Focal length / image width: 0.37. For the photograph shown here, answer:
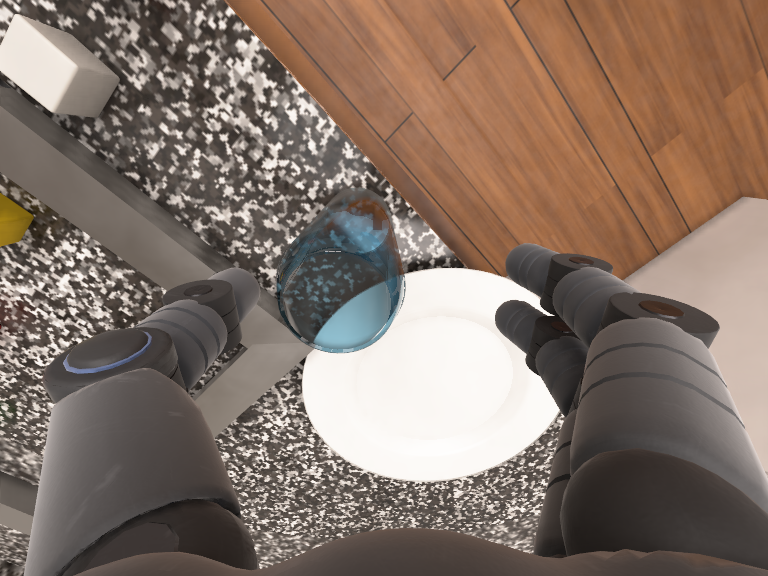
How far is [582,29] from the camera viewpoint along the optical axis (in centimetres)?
94.1

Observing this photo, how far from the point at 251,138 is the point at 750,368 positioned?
4.184ft

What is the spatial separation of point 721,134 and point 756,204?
0.288m

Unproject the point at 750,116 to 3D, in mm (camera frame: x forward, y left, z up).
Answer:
(1050, -1255, 587)

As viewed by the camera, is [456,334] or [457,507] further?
[457,507]

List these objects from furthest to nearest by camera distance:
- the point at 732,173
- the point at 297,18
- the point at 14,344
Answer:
1. the point at 732,173
2. the point at 297,18
3. the point at 14,344

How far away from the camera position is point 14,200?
23.4 cm

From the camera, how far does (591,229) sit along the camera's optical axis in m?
1.198

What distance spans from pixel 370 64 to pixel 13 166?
1005mm

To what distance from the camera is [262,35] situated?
0.229 m

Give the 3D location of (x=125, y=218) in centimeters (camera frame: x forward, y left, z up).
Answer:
(21.7, 18.3, 4.9)

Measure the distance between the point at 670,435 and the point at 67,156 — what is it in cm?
31.4

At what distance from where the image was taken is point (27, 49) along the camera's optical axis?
6.68 inches

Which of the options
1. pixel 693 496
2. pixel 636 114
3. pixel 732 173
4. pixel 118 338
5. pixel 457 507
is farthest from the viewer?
pixel 732 173

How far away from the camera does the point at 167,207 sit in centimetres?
23.9

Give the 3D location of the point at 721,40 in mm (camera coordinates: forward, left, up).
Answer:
(961, -1058, 776)

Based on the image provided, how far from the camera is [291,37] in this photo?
93.2cm

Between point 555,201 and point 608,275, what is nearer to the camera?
point 608,275

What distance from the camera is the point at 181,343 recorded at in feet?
0.313

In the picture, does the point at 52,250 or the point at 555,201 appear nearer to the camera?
the point at 52,250

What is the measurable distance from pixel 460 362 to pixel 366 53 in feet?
3.416

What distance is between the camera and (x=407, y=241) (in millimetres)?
254

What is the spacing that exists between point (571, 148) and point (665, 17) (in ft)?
1.358
